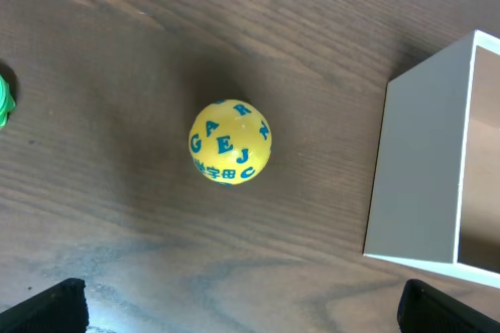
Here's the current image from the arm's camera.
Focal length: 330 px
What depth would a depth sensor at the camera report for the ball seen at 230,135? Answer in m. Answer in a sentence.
Relative to the camera, the ball seen at 230,135 sits at a depth of 0.23 m.
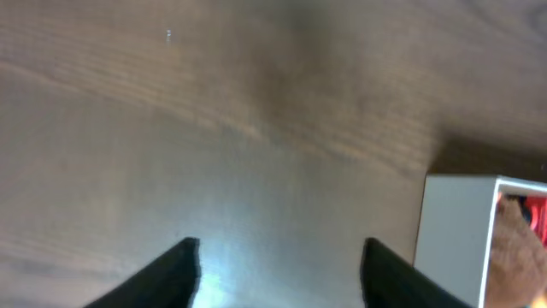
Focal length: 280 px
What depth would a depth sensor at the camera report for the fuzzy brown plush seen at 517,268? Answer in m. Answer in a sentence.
Relative to the camera, the fuzzy brown plush seen at 517,268 sits at a depth of 0.25 m.
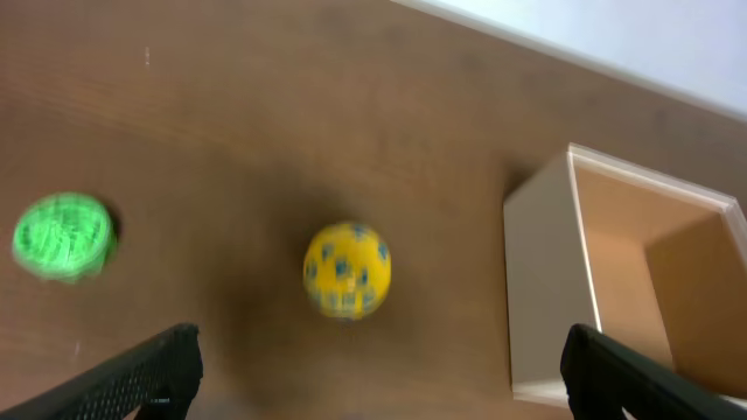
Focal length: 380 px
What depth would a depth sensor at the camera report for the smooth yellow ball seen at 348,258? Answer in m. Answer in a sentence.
Relative to the camera, the smooth yellow ball seen at 348,258 sits at a depth of 0.26 m.
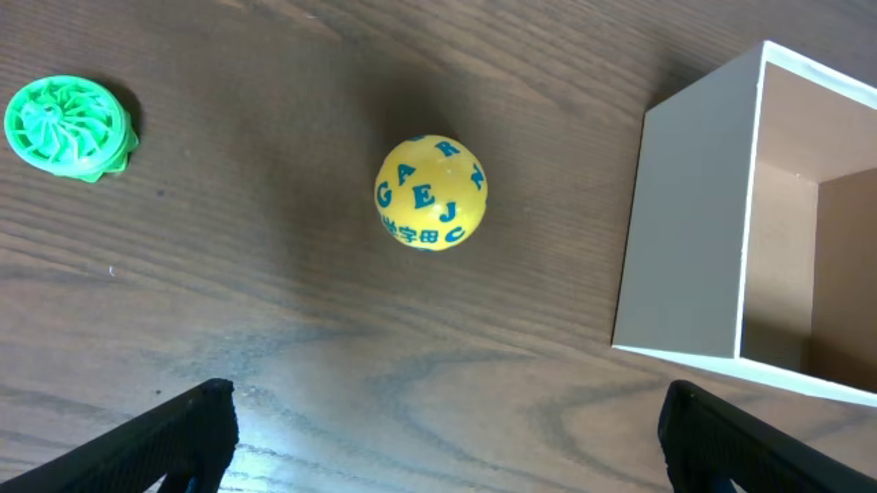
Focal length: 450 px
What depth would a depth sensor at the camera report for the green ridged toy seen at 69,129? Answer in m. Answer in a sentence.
Relative to the camera, the green ridged toy seen at 69,129 sits at a depth of 0.22 m.
